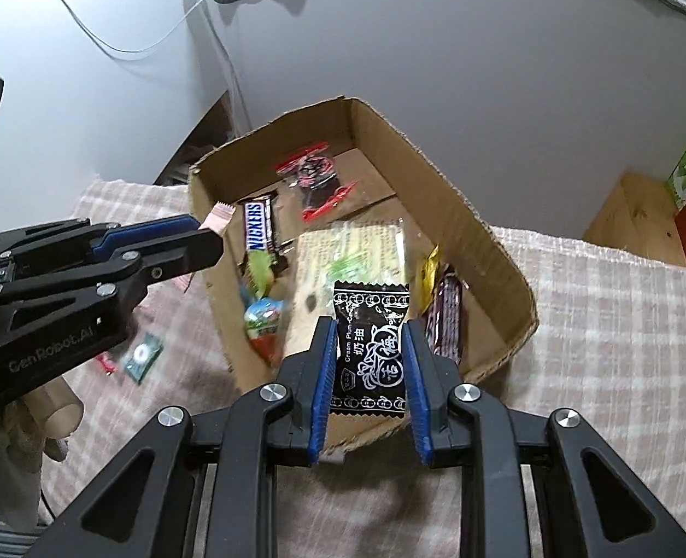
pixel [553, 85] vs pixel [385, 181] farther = Pixel [553, 85].
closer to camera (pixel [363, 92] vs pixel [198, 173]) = Pixel [198, 173].
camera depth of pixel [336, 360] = 0.12 m.
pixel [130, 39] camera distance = 0.39 m.
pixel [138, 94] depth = 0.46 m.
